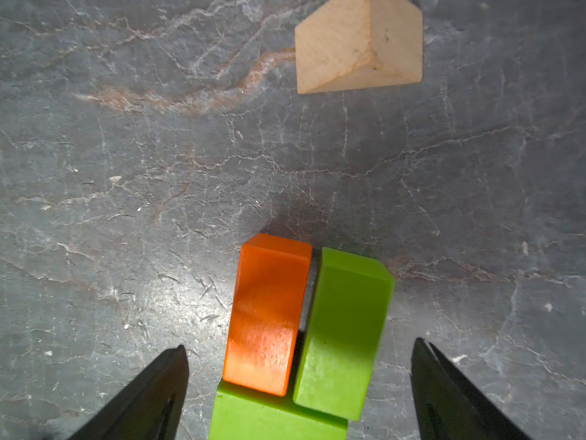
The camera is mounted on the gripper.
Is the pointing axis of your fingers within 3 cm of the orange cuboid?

yep

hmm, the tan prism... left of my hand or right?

right

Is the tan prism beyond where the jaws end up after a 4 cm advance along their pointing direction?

yep

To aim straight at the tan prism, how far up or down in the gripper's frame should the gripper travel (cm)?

up: 10.0 cm

